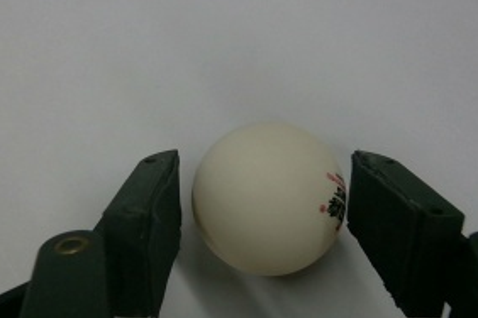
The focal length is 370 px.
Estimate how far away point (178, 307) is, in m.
0.103
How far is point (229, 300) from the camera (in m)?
0.105
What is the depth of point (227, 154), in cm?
8.4
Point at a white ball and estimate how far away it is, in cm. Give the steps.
Pixel: (268, 185)
Edges: (194, 199), (344, 199)
Span in pixels = 344 − 194 = 150 px
True span ≈ 3.4 cm
Distance = focal length × true span / span in pixels = 370 × 3.4 / 150 = 8.4 cm
